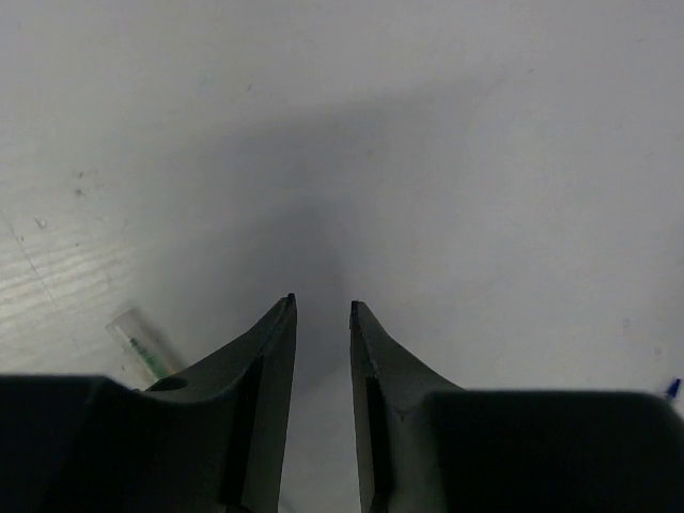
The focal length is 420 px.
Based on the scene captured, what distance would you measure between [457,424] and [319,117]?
0.468 ft

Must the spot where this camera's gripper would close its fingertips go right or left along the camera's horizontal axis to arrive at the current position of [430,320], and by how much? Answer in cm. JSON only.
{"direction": "right", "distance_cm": 4.5}

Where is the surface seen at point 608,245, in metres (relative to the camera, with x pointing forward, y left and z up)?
(0.225, -0.145, 0.008)

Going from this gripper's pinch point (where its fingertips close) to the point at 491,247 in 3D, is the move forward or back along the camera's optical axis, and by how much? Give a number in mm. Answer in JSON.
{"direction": "forward", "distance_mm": 44}

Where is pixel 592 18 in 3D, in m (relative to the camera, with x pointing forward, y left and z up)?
(0.211, -0.129, 0.123)

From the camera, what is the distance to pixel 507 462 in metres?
0.031

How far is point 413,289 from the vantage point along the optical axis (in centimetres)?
17.8

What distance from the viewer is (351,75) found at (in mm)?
162

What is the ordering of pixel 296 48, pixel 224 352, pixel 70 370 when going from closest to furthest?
pixel 224 352 < pixel 70 370 < pixel 296 48

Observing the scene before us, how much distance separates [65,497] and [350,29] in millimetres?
170

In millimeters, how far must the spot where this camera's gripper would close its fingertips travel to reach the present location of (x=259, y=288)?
25

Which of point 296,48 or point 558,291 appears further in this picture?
point 558,291

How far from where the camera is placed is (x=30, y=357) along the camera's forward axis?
126 mm

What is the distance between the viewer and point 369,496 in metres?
0.077

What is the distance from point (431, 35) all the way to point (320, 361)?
142 mm

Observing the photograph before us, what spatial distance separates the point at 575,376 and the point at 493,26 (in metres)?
0.180

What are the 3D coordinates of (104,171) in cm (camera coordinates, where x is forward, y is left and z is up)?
(13.1, 7.5, 2.8)

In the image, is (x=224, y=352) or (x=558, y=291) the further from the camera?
(x=558, y=291)

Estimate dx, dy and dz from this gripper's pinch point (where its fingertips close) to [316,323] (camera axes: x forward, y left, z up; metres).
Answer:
(0.013, 0.003, -0.007)

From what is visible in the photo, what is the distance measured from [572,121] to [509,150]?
4.5 cm

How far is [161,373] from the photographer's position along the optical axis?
141 mm

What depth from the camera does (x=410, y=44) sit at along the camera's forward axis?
0.172 meters

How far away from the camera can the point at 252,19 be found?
0.147m

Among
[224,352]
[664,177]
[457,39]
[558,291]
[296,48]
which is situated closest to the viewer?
[224,352]

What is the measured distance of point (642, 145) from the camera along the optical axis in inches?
9.11

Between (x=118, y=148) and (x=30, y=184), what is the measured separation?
2.7 cm

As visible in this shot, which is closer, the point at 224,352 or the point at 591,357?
the point at 224,352
